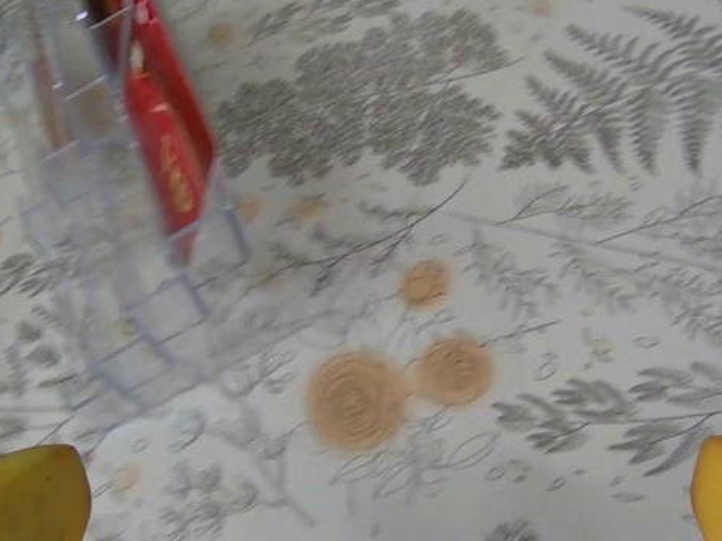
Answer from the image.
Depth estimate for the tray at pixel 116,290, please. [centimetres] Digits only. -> 28.4
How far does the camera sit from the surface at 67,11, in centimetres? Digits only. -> 37.1
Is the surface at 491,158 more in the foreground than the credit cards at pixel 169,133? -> No
